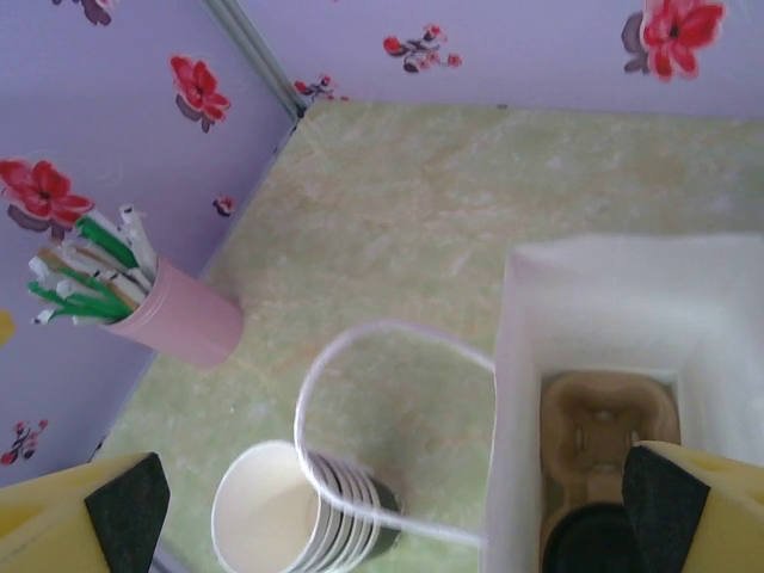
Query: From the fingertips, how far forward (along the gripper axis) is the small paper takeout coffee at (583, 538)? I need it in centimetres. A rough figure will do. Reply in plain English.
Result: Depth-wise, along the approach, the small paper takeout coffee at (583, 538) lies in front of the fingers by 13 cm.
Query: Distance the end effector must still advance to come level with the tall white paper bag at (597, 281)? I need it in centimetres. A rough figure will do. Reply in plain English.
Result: Counting only the direction the gripper points, the tall white paper bag at (597, 281) is ahead of the jaw tips by 17 cm.
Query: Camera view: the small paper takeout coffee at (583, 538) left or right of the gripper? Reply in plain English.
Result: For alignment with the small paper takeout coffee at (583, 538), the direction of travel is right.
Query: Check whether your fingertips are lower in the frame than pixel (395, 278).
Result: Yes.
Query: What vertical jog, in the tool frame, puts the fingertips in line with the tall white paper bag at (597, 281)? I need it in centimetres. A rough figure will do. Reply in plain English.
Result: The TCP, moving up or down in the tool frame to center on the tall white paper bag at (597, 281), needs to go 3 cm down.
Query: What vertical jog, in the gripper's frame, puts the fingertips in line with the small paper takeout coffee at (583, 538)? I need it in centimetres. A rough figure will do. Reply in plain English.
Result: The up/down move of the end effector in its own frame that lines it up with the small paper takeout coffee at (583, 538) is 19 cm down.
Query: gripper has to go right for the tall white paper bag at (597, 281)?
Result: yes
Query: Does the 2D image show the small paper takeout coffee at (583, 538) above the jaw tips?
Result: No.
